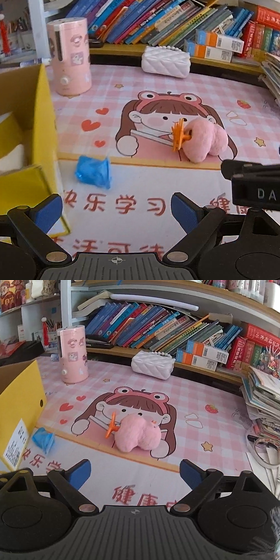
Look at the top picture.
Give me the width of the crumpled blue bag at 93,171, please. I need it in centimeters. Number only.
4.5
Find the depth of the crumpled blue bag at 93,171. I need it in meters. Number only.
0.250
